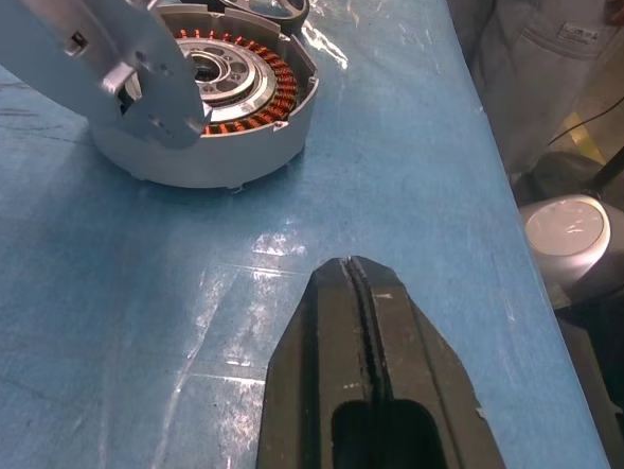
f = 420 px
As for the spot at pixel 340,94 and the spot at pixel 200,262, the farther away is the spot at pixel 340,94.
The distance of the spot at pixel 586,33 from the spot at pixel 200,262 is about 58.2 centimetres.
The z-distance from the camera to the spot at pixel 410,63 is 25.6 centimetres.
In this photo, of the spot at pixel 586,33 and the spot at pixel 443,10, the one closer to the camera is the spot at pixel 443,10.
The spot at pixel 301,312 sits 7.7 centimetres from the camera.
